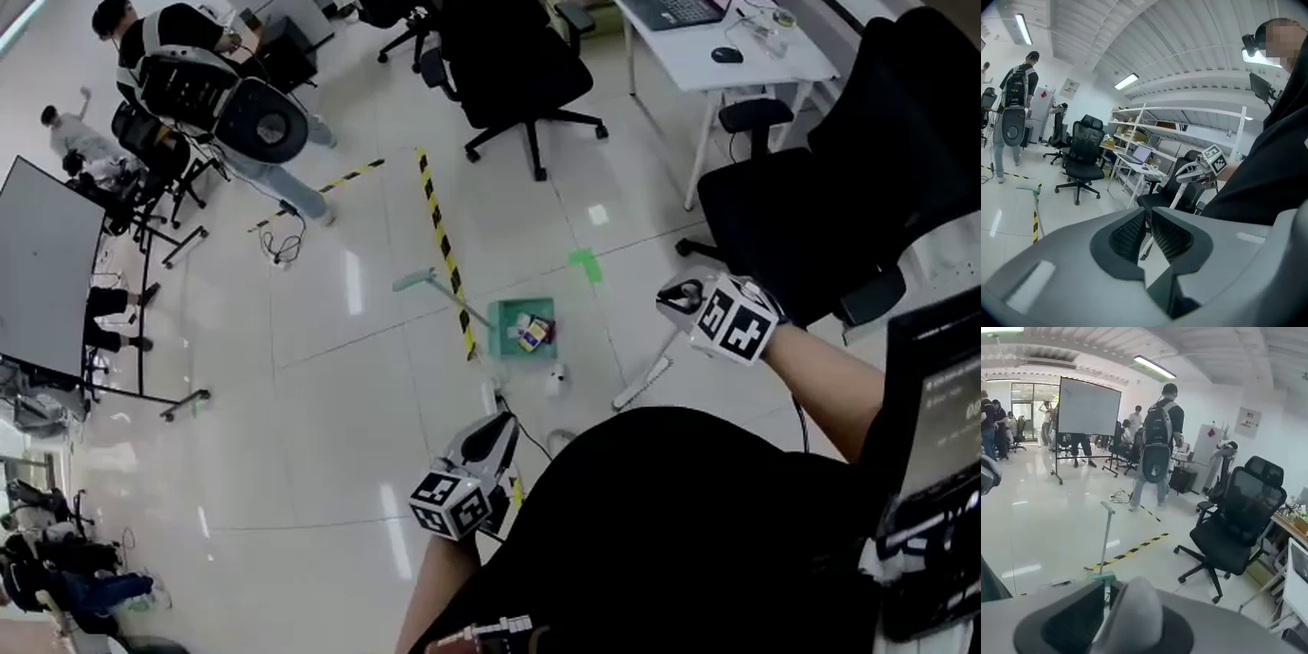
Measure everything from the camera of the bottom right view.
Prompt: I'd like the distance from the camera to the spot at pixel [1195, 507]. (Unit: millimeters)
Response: 2736 mm

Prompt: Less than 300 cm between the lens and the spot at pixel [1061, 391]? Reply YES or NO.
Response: YES

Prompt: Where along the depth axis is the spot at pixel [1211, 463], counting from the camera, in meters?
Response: 3.150 m

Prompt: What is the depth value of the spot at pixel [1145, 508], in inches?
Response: 86.1 in

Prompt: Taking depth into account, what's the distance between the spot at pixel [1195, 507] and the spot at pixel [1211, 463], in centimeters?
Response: 110.3 cm

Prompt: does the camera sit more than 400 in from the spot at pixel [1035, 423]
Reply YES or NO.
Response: NO

